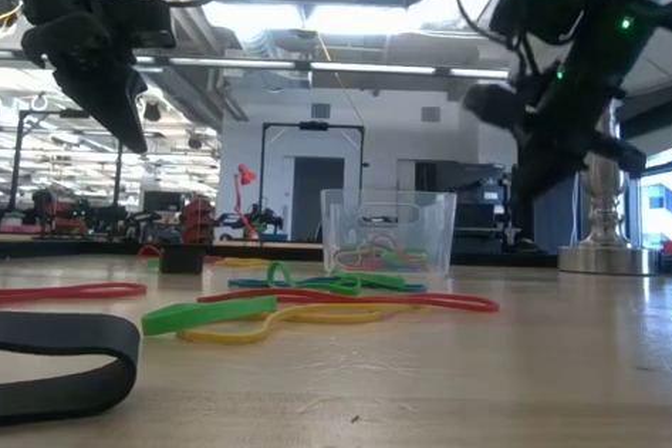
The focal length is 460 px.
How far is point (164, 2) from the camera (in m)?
0.42
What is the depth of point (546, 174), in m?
0.46
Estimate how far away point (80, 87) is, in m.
0.40
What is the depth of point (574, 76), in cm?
41.0
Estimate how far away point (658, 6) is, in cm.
38.1
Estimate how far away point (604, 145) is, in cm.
46.0
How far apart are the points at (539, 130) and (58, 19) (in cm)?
40.3
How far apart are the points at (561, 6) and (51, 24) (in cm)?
40.3
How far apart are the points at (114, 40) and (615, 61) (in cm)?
41.4
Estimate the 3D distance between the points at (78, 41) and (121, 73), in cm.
6.8
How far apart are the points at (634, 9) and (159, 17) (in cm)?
40.8
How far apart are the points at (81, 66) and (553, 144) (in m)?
0.45
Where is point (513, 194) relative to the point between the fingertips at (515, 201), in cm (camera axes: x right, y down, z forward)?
-0.4, -0.8, -0.6
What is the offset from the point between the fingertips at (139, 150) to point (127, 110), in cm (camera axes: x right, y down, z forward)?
-0.5, -3.5, -1.5
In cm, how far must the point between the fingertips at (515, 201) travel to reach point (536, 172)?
5.0
